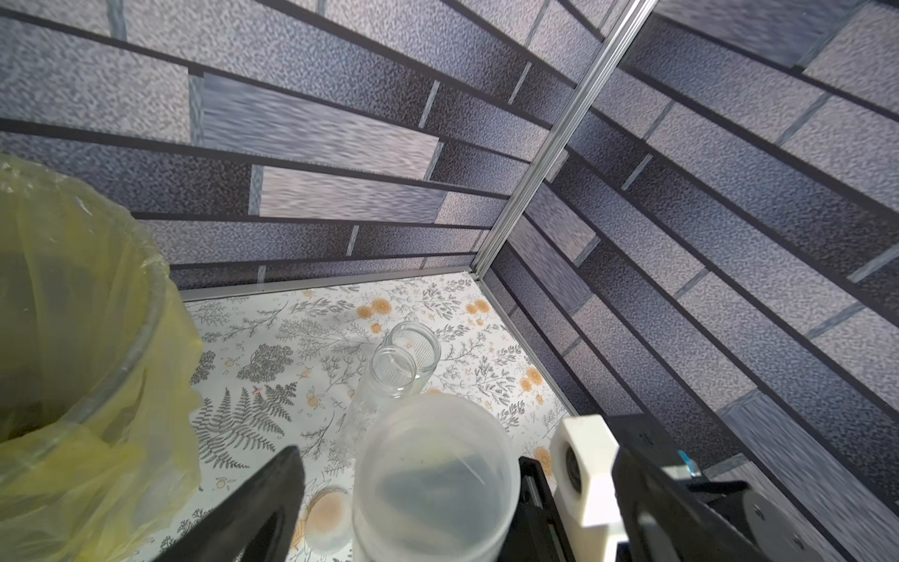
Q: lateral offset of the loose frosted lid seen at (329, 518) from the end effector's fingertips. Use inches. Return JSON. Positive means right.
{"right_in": -5.8}
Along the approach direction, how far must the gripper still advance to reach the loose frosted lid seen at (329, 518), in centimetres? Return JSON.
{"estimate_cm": 14.8}
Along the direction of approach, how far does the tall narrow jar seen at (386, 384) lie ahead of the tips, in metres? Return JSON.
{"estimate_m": 0.179}
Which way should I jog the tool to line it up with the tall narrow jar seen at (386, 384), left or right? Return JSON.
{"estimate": "left"}
